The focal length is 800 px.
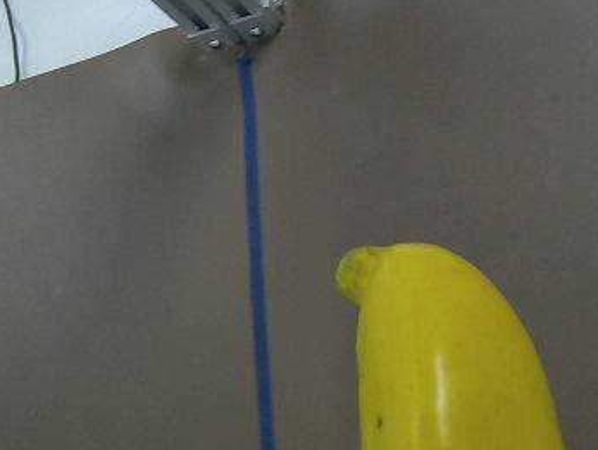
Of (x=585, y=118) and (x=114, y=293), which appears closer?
(x=585, y=118)

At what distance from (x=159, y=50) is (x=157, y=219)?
0.445 feet

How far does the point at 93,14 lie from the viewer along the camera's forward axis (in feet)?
2.723

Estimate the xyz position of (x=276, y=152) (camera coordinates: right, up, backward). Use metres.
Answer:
(-0.014, 0.049, -0.543)

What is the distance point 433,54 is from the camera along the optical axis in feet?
1.678

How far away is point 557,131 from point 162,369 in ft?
0.961

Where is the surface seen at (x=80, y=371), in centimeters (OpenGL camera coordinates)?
(-14.8, -10.0, -56.2)

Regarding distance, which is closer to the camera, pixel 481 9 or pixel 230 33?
pixel 481 9

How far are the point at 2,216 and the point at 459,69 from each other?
0.367 meters

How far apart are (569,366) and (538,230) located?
0.080 meters

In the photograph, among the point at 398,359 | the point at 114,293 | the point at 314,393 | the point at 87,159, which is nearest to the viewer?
the point at 398,359

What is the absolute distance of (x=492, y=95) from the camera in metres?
0.484

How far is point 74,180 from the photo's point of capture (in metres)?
0.617

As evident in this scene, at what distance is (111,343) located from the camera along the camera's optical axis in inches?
21.93

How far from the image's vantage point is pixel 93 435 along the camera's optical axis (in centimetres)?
54.1

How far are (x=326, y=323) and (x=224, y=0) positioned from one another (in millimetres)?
225

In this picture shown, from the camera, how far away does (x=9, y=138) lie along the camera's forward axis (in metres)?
0.663

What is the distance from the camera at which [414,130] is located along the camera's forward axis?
50.1 centimetres

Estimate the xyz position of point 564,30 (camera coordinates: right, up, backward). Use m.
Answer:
(0.162, 0.120, -0.475)

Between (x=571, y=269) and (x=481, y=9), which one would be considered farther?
(x=481, y=9)

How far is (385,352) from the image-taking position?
16.0cm

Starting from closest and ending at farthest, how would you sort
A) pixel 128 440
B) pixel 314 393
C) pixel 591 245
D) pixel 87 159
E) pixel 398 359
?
pixel 398 359 < pixel 591 245 < pixel 314 393 < pixel 128 440 < pixel 87 159

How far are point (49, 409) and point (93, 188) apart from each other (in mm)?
159
